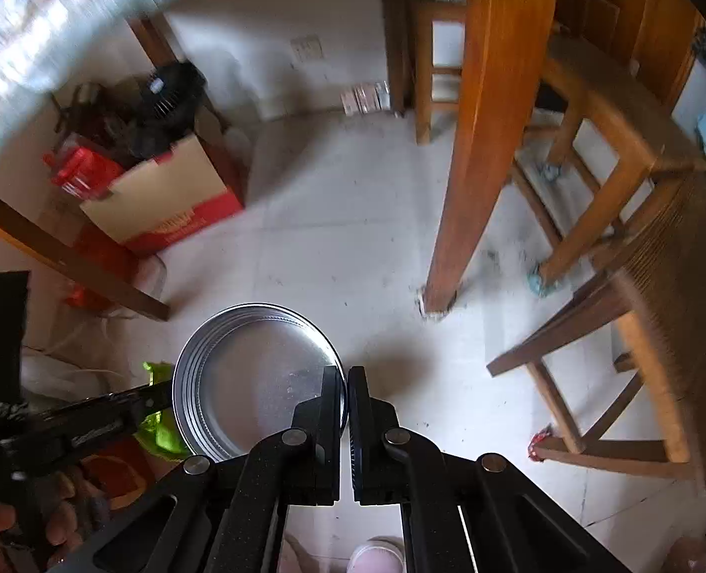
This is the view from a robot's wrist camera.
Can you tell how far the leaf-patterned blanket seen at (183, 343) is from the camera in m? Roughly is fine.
no leaf-patterned blanket visible
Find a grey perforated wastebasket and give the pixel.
no grey perforated wastebasket in view
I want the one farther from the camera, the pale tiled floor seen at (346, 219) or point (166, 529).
pale tiled floor seen at (346, 219)
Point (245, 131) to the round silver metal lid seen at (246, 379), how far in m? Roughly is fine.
1.05
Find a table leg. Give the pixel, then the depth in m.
(472, 169), 0.24 m
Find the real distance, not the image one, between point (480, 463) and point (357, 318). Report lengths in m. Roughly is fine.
0.57
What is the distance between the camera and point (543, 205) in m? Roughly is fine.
0.52
